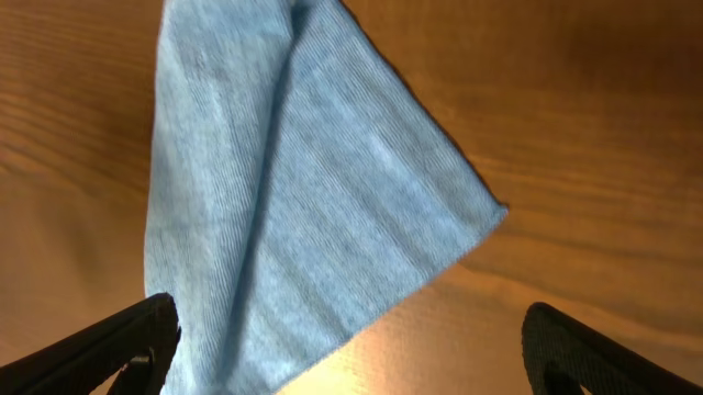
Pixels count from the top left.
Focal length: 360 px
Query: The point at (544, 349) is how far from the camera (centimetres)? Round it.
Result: 8 cm
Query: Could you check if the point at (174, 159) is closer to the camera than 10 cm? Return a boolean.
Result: false
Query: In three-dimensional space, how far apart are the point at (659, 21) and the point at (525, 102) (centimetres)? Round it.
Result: 7 cm
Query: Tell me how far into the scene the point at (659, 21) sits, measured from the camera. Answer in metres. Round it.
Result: 0.18 m
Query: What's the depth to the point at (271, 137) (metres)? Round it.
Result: 0.24 m
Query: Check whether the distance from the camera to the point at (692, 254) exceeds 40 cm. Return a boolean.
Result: false
